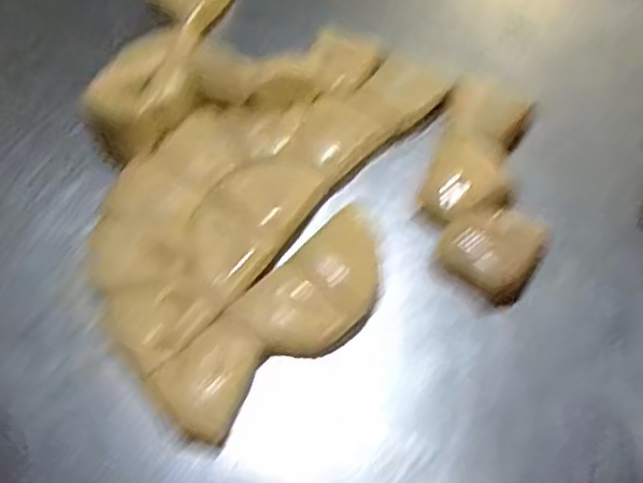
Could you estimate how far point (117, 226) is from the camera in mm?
420

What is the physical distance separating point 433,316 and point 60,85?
35.4cm

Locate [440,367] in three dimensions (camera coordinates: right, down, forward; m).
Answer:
(0.066, 0.071, 0.383)

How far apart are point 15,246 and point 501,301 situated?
0.306 metres

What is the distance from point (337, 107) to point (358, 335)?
0.525 ft

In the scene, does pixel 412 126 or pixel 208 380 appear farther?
pixel 412 126

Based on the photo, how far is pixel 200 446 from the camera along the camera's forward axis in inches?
14.33

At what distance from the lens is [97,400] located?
38.4 centimetres

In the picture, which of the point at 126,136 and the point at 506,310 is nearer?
the point at 506,310

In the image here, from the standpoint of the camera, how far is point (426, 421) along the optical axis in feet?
1.207

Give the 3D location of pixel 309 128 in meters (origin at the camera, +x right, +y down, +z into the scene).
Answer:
(-0.008, -0.073, 0.457)

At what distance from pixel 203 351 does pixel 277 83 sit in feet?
0.616

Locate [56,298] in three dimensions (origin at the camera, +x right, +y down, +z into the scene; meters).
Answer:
(-0.161, 0.035, 0.416)

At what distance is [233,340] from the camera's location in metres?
0.385

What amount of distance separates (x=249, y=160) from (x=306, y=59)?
0.086 meters

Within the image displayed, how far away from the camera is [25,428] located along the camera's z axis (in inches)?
15.09

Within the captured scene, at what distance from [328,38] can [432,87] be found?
0.080 meters

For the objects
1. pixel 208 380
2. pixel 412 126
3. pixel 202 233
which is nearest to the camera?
pixel 208 380

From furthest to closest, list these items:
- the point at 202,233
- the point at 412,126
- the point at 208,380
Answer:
1. the point at 412,126
2. the point at 202,233
3. the point at 208,380

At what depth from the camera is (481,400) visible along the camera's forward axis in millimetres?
372

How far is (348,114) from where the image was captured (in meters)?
0.463

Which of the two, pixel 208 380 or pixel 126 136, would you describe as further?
pixel 126 136

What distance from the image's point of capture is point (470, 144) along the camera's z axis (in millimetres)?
440
